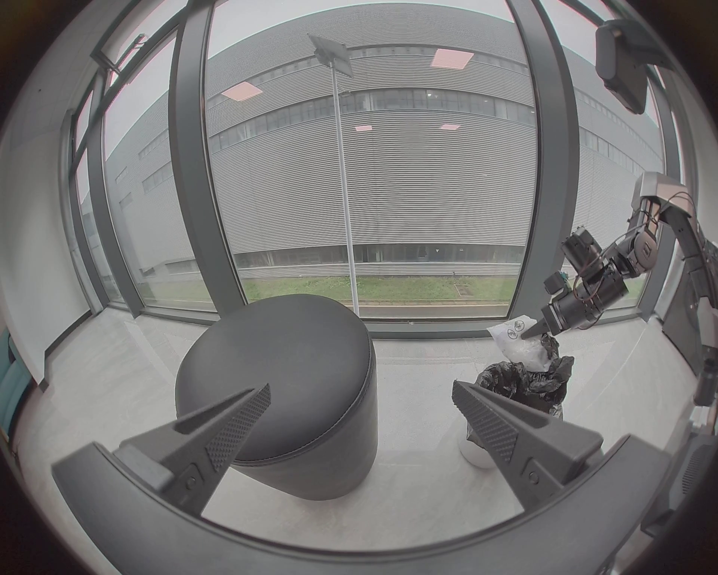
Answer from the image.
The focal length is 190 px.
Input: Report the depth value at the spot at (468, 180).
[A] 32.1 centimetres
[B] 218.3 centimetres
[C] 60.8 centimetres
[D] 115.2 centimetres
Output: C
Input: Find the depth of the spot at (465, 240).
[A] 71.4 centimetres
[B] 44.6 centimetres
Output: A
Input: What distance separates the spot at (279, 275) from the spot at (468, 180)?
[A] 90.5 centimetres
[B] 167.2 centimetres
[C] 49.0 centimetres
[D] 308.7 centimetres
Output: A
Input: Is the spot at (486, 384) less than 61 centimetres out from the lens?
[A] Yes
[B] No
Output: A
